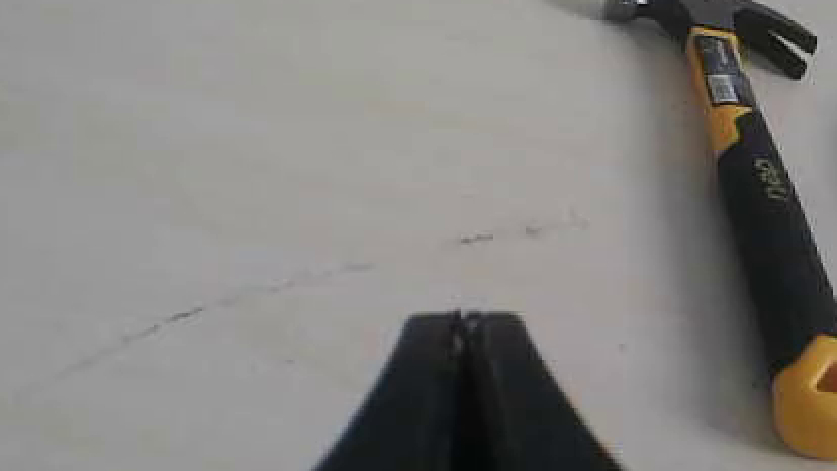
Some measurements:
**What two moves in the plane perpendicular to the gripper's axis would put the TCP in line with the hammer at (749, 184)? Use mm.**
Go 116 mm to the right and 94 mm down.

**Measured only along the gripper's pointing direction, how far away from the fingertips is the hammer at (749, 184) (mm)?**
269 mm more.

